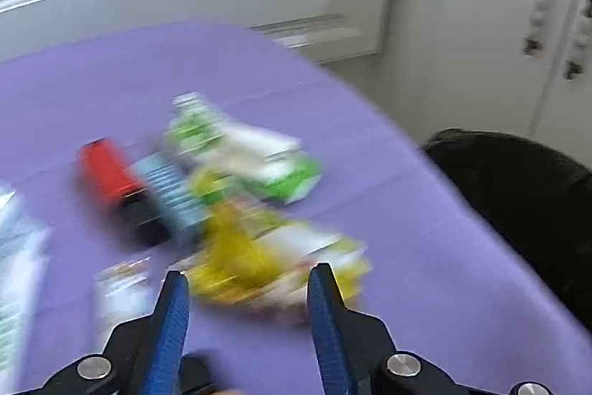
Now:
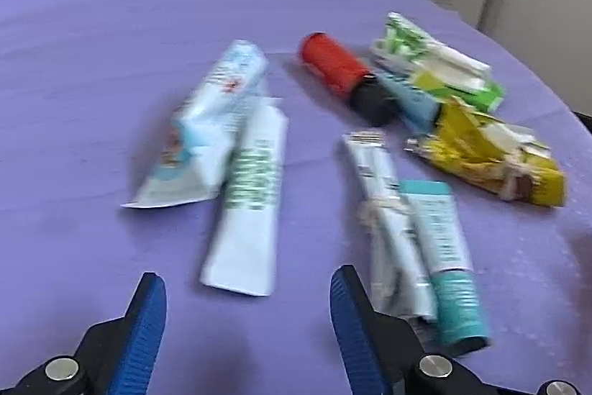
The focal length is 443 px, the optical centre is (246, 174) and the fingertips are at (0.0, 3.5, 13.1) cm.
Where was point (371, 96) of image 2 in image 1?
[136, 217]
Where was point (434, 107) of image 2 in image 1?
[204, 219]
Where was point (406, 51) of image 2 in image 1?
[191, 143]
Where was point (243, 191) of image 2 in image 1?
out of view
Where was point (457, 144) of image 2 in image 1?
[228, 266]
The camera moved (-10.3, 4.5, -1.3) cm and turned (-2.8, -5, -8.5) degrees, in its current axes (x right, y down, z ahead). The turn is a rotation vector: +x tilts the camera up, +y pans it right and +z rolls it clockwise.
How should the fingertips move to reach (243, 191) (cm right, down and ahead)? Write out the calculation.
Match in image 1: out of view, so can't triangulate
Depth ~ 17.7 cm
Right of the camera = (x - centre x) * depth / focal length = (243 - 246) * 17.7 / 443 = -0.1 cm
Down from the camera = (y - centre y) * depth / focal length = (191 - 174) * 17.7 / 443 = 0.7 cm
From the fingertips = (right, down, depth) - fingertips = (-0.1, 0.7, 17.7) - (0.0, 3.5, 13.1) = (-0.1, -2.8, 4.6) cm
Between the fingers? no
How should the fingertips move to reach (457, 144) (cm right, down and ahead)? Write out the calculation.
Match in image 1: (228, 266)
Lens distortion: too large to triangulate
Depth ~ 20.0 cm
Right of the camera ~ 10.4 cm
Down from the camera ~ -1.4 cm
From the fingertips = (right, down, depth) - fingertips = (10.4, -1.4, 20.0) - (0.0, 3.5, 13.1) = (10.4, -4.9, 6.9) cm
Between the fingers? no
